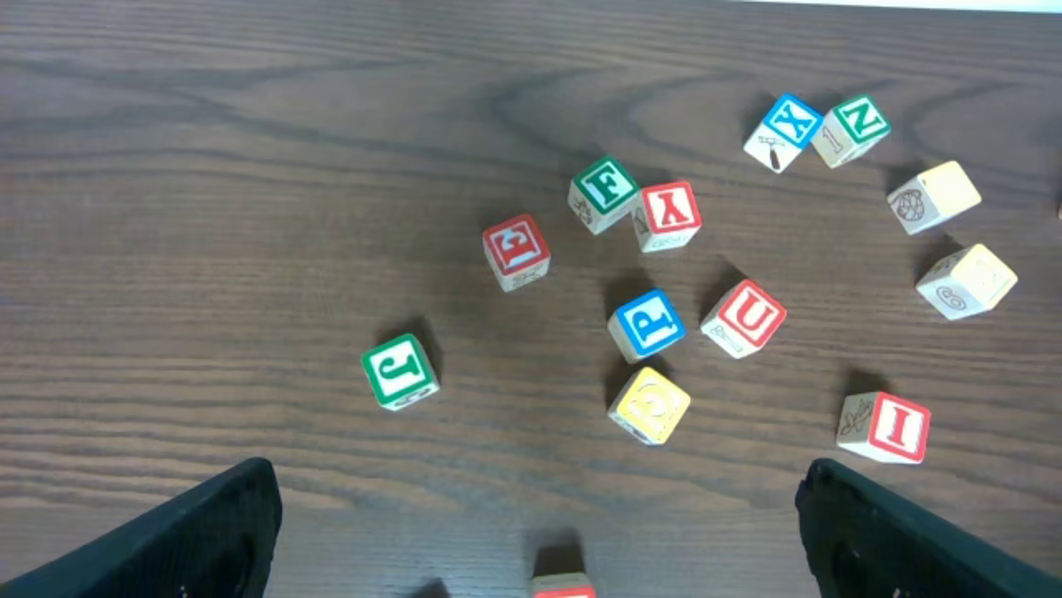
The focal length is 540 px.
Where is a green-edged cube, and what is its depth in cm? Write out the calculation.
Pixel: (395, 364)
Edges: (385, 344), (414, 402)
Span in pixels = √((414 - 385)² + (402 - 344)²) = 65 px
Real span ≈ 3.5 cm
Depth = focal length × real span / span in pixels = 540 × 3.5 / 65 = 29.1 cm
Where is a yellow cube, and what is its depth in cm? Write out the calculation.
Pixel: (647, 409)
Edges: (624, 389), (676, 425)
Span in pixels = √((676 - 624)² + (425 - 389)²) = 63 px
Real span ≈ 3.3 cm
Depth = focal length × real span / span in pixels = 540 × 3.3 / 63 = 28.3 cm
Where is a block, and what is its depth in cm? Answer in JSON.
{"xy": [883, 429], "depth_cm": 28.5}
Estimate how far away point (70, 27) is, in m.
0.367
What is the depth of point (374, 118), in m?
0.357
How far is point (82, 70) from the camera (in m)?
0.359
